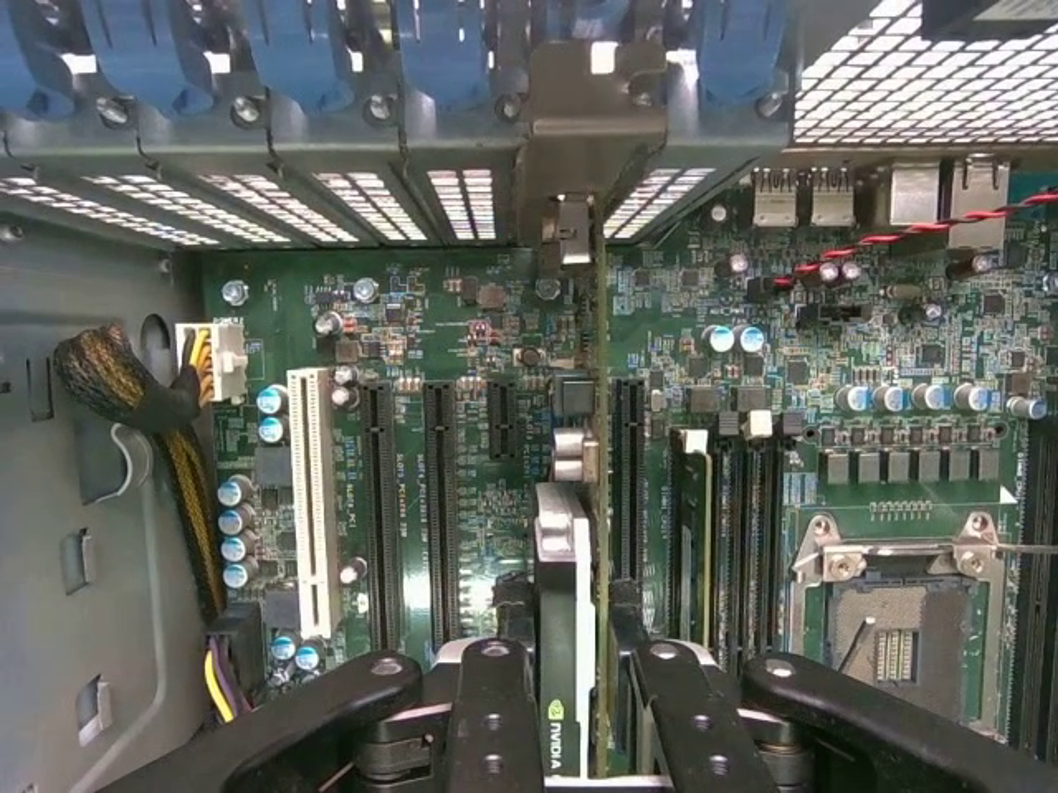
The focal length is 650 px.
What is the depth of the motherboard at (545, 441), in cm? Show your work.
True size ≈ 27.5 cm
Edges: (216, 419), (1025, 474)
Apparent size = √((1025 - 216)² + (474 - 419)²) = 811 px
Depth = focal length · true size / apparent size = 650 · 27.5 / 811 = 22.0 cm
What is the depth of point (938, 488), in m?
0.222
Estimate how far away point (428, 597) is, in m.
0.220
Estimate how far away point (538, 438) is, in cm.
21.5
